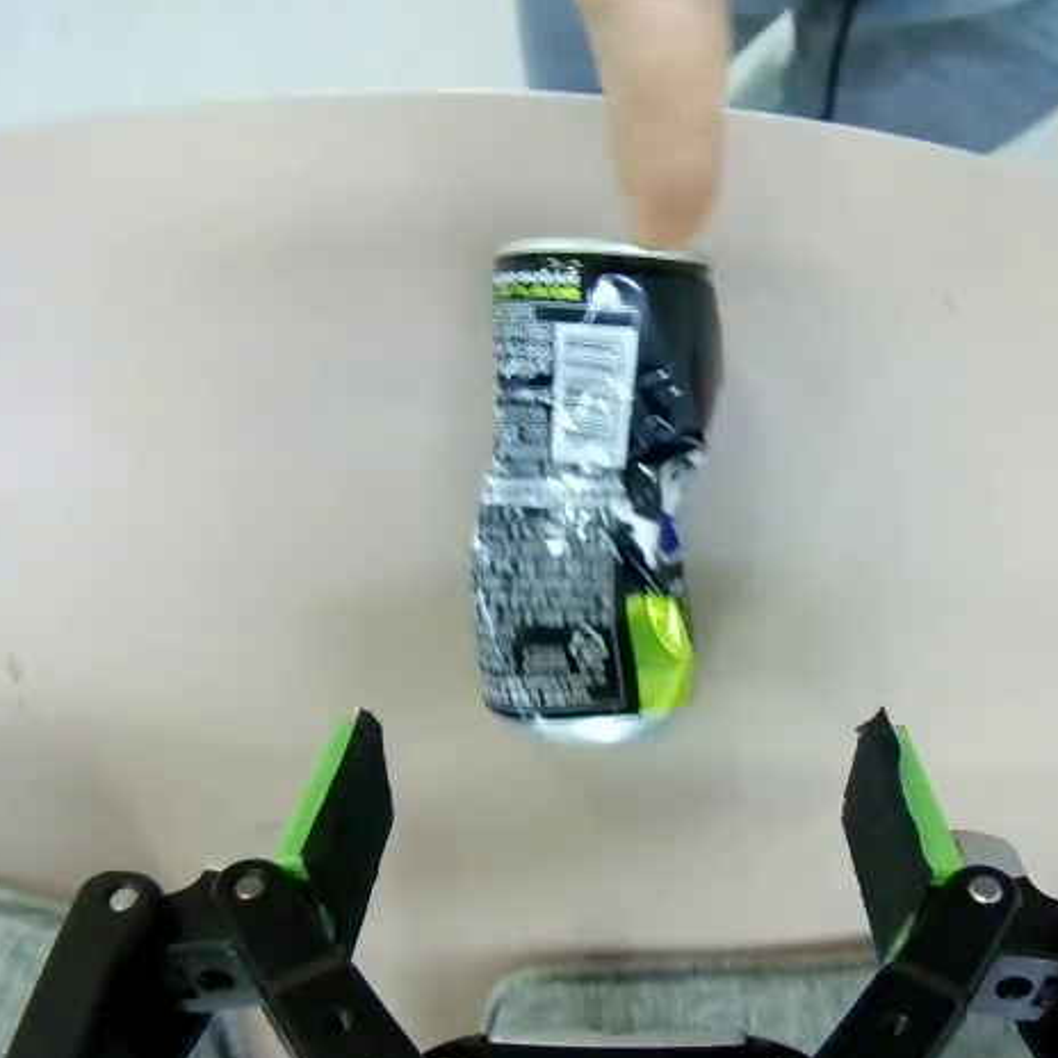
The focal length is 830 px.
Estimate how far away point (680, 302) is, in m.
0.166
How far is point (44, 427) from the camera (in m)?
0.207
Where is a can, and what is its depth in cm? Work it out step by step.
Pixel: (591, 514)
Edge pixels: (573, 736), (613, 245)
Apparent size = sqrt((613 - 573)^2 + (736 - 245)^2) = 493 px
Physical size: about 10.3 cm
Depth = focal length * physical size / apparent size = 830 * 10.3 / 493 = 17.3 cm
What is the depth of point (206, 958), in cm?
8.6
